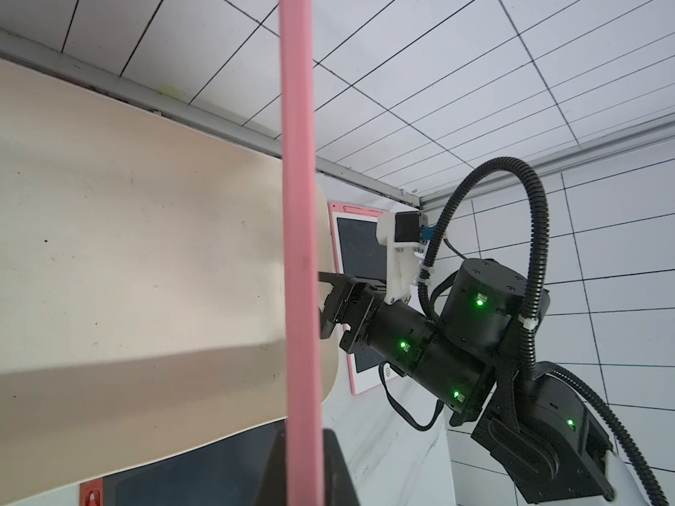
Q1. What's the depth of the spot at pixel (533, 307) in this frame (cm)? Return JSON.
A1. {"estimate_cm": 26.3}

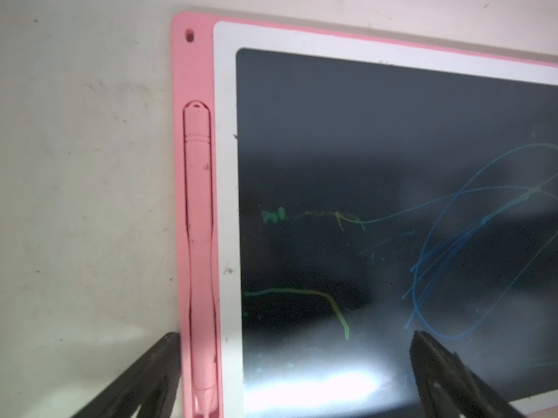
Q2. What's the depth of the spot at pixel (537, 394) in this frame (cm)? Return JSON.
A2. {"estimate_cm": 13.3}

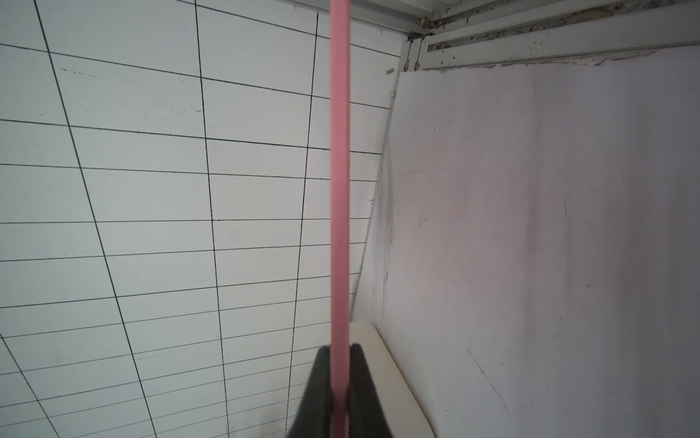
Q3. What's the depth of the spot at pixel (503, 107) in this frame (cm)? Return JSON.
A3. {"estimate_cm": 23.3}

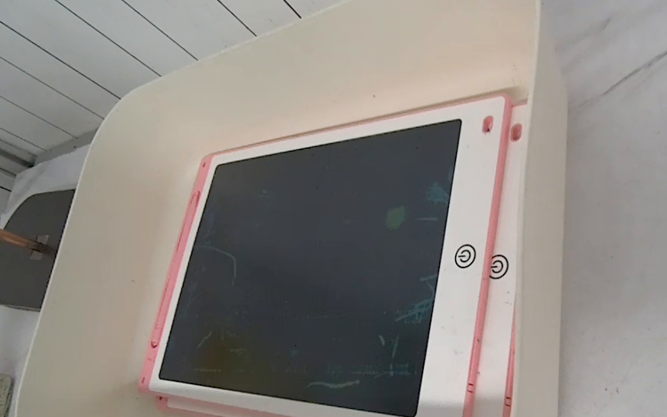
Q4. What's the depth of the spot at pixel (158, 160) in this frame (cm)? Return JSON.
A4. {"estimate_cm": 48.7}

